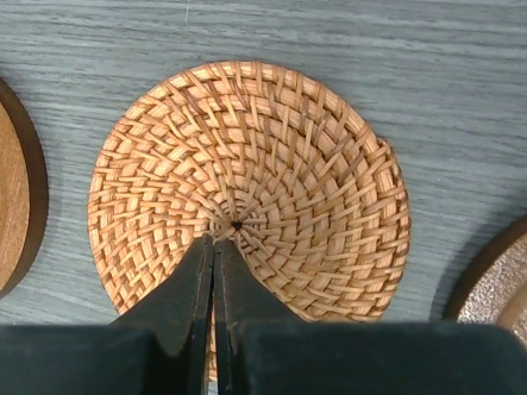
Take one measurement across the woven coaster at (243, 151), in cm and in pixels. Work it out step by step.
Real size ≈ 10.2 cm
Opposite edges: (91, 183), (405, 195)
Size in pixels = √((405 - 91)² + (195 - 183)²) = 314 px
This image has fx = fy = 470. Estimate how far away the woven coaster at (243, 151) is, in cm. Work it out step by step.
Distance = focal length × real size / size in pixels = 470 × 10.2 / 314 = 15.3 cm
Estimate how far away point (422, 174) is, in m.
0.138
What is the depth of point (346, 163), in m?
0.139
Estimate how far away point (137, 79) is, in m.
0.158
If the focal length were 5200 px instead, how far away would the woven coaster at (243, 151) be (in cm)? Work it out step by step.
Distance = focal length × real size / size in pixels = 5200 × 10.2 / 314 = 168.9 cm
